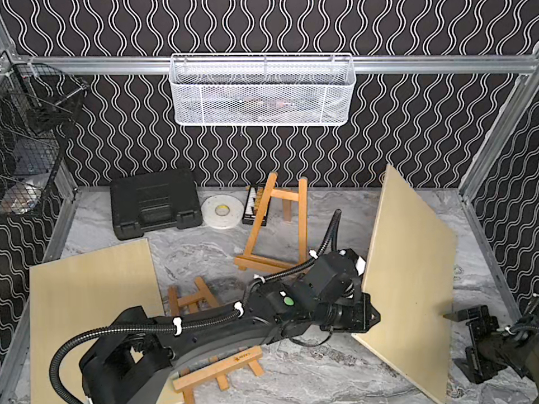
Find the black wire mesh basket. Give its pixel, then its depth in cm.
(9, 152), 95.8 cm
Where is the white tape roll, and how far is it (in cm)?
(219, 211), 117.3 cm
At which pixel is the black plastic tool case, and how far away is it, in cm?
(140, 204), 113.3 cm
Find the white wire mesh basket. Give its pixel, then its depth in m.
(275, 85), 0.612 m
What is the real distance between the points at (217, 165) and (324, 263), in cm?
66.9
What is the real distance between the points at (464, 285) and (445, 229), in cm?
16.6
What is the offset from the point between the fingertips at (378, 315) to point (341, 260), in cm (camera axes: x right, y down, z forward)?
-10.2, -11.4, -13.9
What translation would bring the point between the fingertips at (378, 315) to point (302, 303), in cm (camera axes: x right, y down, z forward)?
-16.5, -4.9, -15.4
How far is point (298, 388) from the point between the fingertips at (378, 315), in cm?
23.4
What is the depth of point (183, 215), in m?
1.09
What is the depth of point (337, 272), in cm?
61.0
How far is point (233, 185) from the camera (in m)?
1.26
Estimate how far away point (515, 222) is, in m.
1.04
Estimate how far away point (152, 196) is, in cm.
116.5
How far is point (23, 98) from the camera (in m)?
0.97
